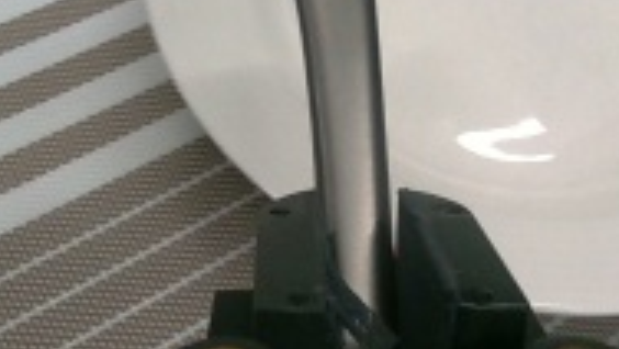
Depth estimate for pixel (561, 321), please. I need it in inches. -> The camera is 7.8 inches from pixel (561, 321).
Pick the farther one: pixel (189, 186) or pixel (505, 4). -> I think pixel (505, 4).
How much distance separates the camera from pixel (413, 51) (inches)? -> Estimated at 9.2 inches.
